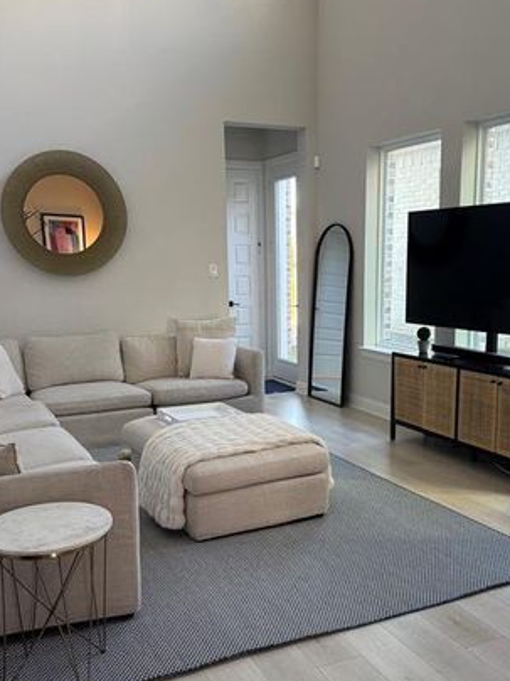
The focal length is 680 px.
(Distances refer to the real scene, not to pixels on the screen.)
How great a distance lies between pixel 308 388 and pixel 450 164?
8.81 ft

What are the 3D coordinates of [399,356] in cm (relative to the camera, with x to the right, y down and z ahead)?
(105, 12, 491)

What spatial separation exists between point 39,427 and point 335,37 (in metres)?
4.38

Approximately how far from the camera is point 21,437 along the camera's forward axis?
3.74 metres

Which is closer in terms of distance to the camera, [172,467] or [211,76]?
[172,467]

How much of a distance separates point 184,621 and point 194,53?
197 inches

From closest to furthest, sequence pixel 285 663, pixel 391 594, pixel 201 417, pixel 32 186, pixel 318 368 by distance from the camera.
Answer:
pixel 285 663, pixel 391 594, pixel 201 417, pixel 32 186, pixel 318 368

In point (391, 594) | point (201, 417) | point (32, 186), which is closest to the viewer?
point (391, 594)

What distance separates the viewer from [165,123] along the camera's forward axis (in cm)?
603

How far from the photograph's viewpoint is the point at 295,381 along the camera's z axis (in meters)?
7.33

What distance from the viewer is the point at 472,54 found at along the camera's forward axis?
185 inches

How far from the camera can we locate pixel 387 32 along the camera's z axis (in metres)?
5.54

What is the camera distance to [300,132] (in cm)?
665

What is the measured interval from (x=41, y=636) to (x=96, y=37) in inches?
191

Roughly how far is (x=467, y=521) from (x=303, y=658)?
148cm

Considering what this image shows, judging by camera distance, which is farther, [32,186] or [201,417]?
[32,186]

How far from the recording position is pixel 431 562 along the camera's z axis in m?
3.03

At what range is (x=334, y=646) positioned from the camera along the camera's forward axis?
2415 millimetres

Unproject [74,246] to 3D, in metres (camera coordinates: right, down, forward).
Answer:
(-1.50, -0.77, 5.74)

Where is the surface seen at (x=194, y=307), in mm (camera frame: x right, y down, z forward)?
(-550, -294, 6248)

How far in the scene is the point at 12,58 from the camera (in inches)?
216

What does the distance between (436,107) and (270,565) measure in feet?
11.8

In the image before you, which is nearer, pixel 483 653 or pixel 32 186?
pixel 483 653
